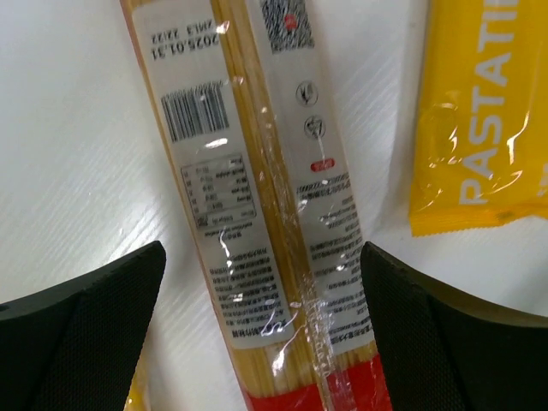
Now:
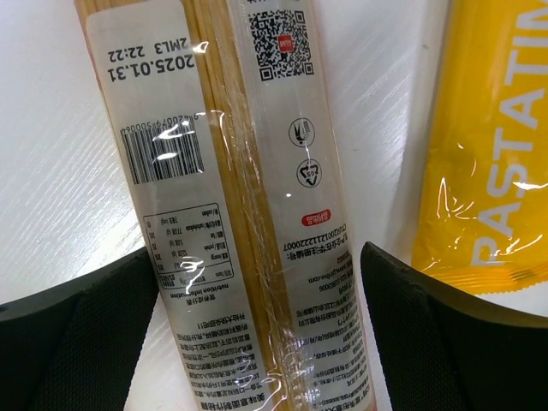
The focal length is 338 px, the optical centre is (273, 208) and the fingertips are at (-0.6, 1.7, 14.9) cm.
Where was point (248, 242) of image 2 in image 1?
[267, 187]
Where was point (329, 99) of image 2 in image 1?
[330, 72]
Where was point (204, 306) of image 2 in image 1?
[232, 243]
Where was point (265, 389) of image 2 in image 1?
[287, 316]
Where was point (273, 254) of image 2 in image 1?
[288, 197]
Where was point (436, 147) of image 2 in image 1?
[425, 106]
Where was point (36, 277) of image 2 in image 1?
[88, 225]
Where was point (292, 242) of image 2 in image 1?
[303, 186]
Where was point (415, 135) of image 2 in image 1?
[407, 99]
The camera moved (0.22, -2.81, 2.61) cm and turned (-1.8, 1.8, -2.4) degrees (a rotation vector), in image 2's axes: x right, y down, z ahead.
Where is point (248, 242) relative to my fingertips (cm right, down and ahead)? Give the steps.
Match in image 1: (267, 187)
Lens distortion: small
Without the rotation = (267, 187) rotated by (1.8, -1.8, 2.4) degrees = (257, 176)
Shift in y = 176 - 242 = -66 px
Pixels from centre = 176 - 208 = -32 px
Depth = (focal length * move down - pixels from centre * move ahead) / shift = (338 * (-2.81) - (-32) * 2.61) / (-66) = (-949.78 - (-83.52)) / (-66) = -866.26 / (-66) = 13.1 cm
Right of the camera = (x - centre x) * depth / focal length = (248 - 273) * 13.1 / 338 = -1.0 cm
Down from the camera = (y - centre y) * depth / focal length = (242 - 208) * 13.1 / 338 = 1.3 cm
Offset = (right, down, depth) - fingertips = (-1.0, 1.3, 13.1) - (-0.6, 1.7, 14.9) = (-0.4, -0.4, -1.8) cm
Is that point where the fingertips would close? maybe
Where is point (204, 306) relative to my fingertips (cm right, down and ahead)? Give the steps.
Match in image 1: (232, 243)
Lens distortion: small
Without the rotation = (232, 243) rotated by (1.8, -1.8, 2.4) degrees = (220, 230)
Shift in y = 230 - 306 = -76 px
Pixels from centre = 230 - 208 = 22 px
Depth = (focal length * move down - pixels from centre * move ahead) / shift = (338 * (-2.81) - 22 * 2.61) / (-76) = (-949.78 - 57.42) / (-76) = -1007.2 / (-76) = 13.3 cm
Right of the camera = (x - centre x) * depth / focal length = (204 - 273) * 13.3 / 338 = -2.7 cm
Down from the camera = (y - centre y) * depth / focal length = (306 - 208) * 13.3 / 338 = 3.9 cm
Offset = (right, down, depth) - fingertips = (-2.7, 3.9, 13.3) - (-0.6, 1.7, 14.9) = (-2.1, 2.2, -1.6) cm
Is that point where the fingertips would close? maybe
